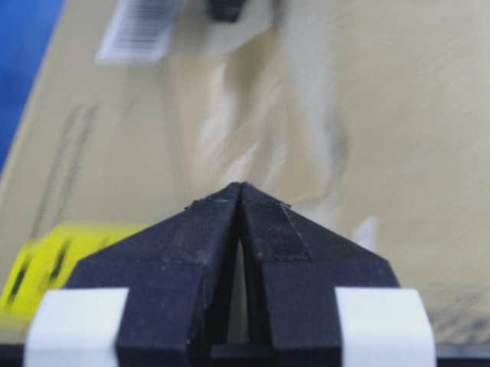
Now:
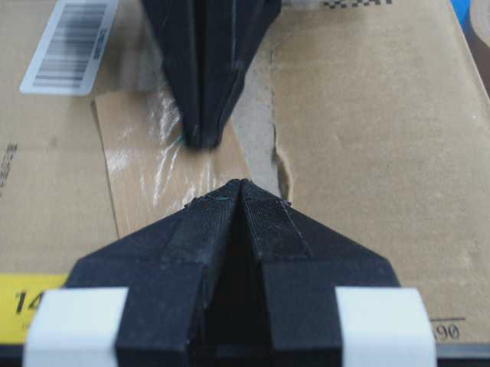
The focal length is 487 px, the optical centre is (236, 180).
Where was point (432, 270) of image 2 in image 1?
[442, 268]
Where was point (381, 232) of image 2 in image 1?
[401, 235]
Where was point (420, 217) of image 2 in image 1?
[433, 225]
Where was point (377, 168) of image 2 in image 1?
[399, 184]
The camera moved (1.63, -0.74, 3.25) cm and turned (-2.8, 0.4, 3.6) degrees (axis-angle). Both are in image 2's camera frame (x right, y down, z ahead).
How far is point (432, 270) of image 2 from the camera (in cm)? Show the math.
Match in image 1: (442, 268)
Lens distortion: small
With the camera's turn undone = (442, 268) rotated by (2.8, -0.4, -3.6) degrees = (441, 231)
Disparity in y = 231 - 270 = -39 px
Pixels from centre = 231 - 180 = 51 px
Depth = (focal length * move down - pixels from centre * move ahead) / disparity = (487 * (-0.74) - 51 * 3.25) / (-39) = (-360.38 - 165.75) / (-39) = -526.13 / (-39) = 13.5 cm
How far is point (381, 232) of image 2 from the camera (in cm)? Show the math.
Match in image 1: (401, 235)
Lens distortion: small
With the camera's turn undone = (401, 235) rotated by (2.8, -0.4, -3.6) degrees = (399, 201)
Disparity in y = 201 - 232 = -31 px
Pixels from centre = 201 - 180 = 21 px
Depth = (focal length * move down - pixels from centre * move ahead) / disparity = (487 * (-0.74) - 21 * 3.25) / (-31) = (-360.38 - 68.25) / (-31) = -428.63 / (-31) = 13.8 cm
